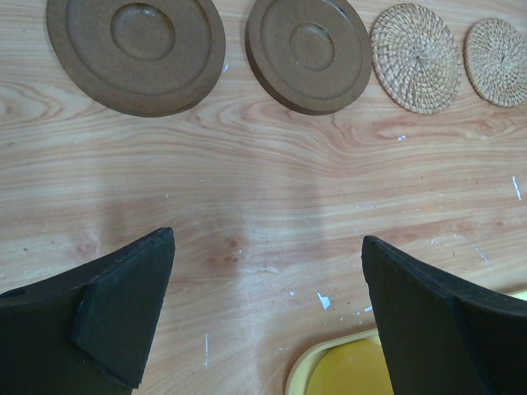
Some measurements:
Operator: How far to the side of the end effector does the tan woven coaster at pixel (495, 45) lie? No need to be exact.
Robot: 0.23 metres right
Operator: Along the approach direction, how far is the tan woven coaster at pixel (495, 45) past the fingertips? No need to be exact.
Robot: 0.27 metres
